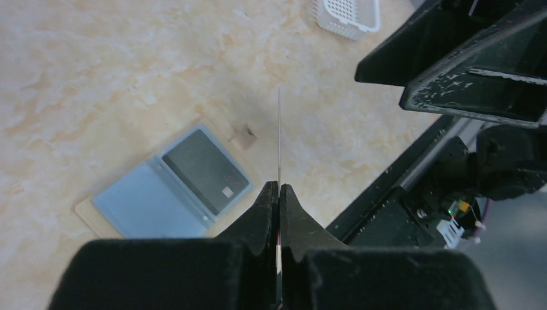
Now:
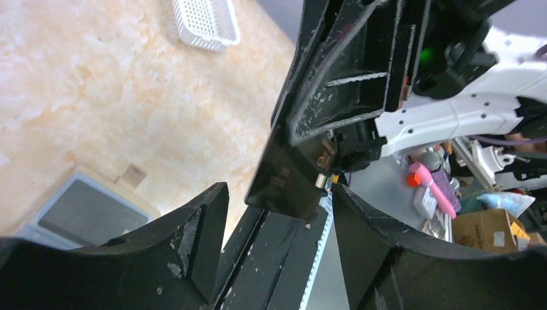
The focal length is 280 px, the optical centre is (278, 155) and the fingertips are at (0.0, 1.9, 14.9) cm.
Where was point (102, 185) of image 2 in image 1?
[218, 140]
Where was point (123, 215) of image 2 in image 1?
[228, 172]
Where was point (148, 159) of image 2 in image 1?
[262, 127]
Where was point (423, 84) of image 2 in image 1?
out of view
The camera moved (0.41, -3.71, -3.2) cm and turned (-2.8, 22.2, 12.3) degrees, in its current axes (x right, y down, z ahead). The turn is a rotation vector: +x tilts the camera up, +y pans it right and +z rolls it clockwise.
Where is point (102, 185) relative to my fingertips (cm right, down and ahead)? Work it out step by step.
In image 1: (218, 140)
Lens distortion: small
Corrected for the turn = (218, 140) rotated by (2.8, -22.2, -12.3) degrees = (84, 151)
Shift in y = 151 - 185 = -34 px
Pixels from centre = 151 - 155 = -4 px
Depth = (focal length * move down - pixels from centre * move ahead) / shift = (280 * (-3.71) - (-4) * (-3.2)) / (-34) = (-1038.8 - 12.8) / (-34) = -1051.6 / (-34) = 30.9 cm
Right of the camera ~ -19.6 cm
Down from the camera ~ 3.3 cm
From the fingertips = (right, down, depth) - fingertips = (-19.6, 3.3, 30.9) - (0.0, 1.9, 14.9) = (-19.6, 1.4, 16.0) cm
Would closing now pinch that exact spot? no
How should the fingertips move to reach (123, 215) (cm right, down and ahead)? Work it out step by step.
In image 1: (228, 172)
Lens distortion: small
Corrected for the turn = (228, 172) rotated by (2.8, -22.2, -12.3) degrees = (107, 185)
Shift in y = 185 - 215 = -30 px
Pixels from centre = 185 - 155 = 30 px
Depth = (focal length * move down - pixels from centre * move ahead) / shift = (280 * (-3.71) - 30 * (-3.2)) / (-30) = (-1038.8 - (-96)) / (-30) = -942.8 / (-30) = 31.4 cm
Right of the camera ~ -17.5 cm
Down from the camera ~ 6.9 cm
From the fingertips = (right, down, depth) - fingertips = (-17.5, 6.9, 31.4) - (0.0, 1.9, 14.9) = (-17.5, 5.0, 16.5) cm
Would closing now pinch that exact spot? no
